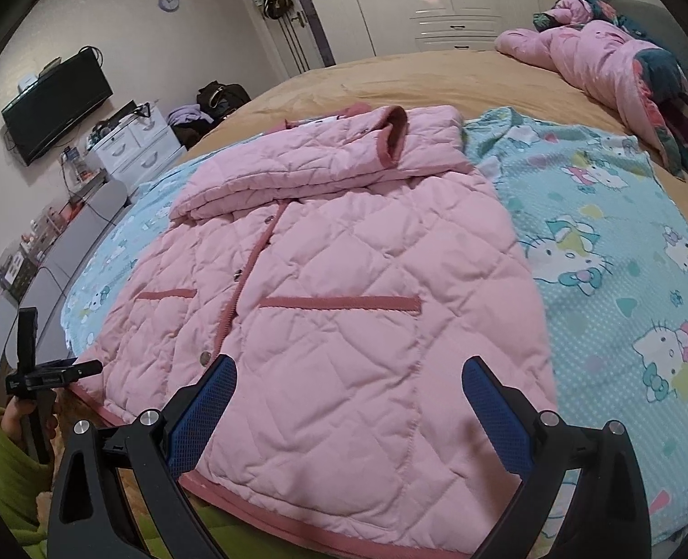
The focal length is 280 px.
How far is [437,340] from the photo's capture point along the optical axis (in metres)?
0.18

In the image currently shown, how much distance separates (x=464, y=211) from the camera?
25.0 centimetres

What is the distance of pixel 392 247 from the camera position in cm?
24.8

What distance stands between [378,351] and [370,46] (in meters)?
2.75

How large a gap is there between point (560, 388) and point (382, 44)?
2.76 m

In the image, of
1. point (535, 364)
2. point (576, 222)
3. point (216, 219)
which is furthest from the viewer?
point (216, 219)

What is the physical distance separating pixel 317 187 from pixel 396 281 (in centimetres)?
19.4

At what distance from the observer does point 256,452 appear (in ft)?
0.52

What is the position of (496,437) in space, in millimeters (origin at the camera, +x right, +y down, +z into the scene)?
(52, 54, 74)

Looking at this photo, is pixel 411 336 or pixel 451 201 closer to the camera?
pixel 411 336

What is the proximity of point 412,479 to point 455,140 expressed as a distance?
377 millimetres

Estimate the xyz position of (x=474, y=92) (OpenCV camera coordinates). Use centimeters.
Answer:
(33.8, -48.9, 55.2)

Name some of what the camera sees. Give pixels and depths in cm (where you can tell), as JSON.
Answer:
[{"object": "printed sheet", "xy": [625, 274]}, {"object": "bed", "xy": [397, 80], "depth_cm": 75.4}]

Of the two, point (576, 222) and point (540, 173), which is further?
point (540, 173)

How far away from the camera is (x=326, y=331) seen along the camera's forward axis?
0.21 meters

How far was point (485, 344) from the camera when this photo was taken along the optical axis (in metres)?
0.16

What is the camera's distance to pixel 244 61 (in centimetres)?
223.6

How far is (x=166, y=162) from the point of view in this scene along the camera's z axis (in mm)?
1436
